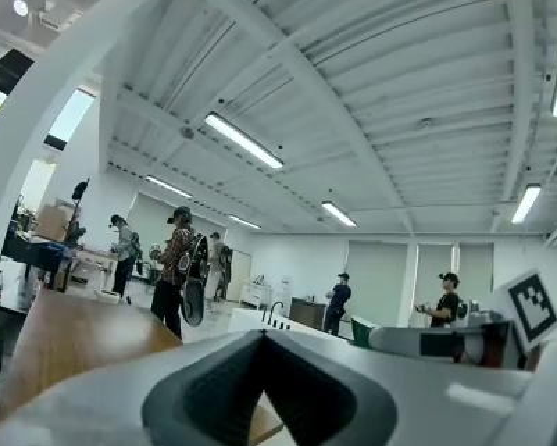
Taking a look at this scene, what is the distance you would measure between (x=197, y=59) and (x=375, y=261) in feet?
15.856

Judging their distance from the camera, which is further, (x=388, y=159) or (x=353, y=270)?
(x=353, y=270)

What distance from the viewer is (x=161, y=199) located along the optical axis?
4.962 m

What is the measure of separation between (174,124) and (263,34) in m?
1.839

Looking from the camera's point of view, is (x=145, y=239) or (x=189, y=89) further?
(x=145, y=239)

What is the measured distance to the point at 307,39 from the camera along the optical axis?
137.8 cm

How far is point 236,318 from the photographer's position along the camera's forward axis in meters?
2.650

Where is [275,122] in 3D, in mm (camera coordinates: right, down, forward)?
(-18, -1220, 2417)

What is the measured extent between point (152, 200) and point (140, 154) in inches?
61.70

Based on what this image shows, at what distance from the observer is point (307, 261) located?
5.079 m

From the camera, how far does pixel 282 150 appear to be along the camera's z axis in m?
2.941

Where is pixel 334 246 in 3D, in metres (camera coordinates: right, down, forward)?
(1.321, 0.560, 4.941)

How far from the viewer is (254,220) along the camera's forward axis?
200.32 inches

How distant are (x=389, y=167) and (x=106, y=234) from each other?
6.303 meters

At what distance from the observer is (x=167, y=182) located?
431.7cm

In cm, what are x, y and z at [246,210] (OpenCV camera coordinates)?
(-78.0, -30.8, 509.9)

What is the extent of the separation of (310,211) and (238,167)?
193.4cm

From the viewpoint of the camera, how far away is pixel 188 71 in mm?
1810

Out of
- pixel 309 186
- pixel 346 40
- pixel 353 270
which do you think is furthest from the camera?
pixel 353 270

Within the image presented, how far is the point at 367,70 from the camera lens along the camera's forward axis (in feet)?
5.026

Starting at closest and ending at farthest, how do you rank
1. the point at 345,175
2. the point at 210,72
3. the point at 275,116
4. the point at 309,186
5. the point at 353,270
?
the point at 210,72 → the point at 275,116 → the point at 345,175 → the point at 309,186 → the point at 353,270

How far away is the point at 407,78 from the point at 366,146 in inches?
35.37
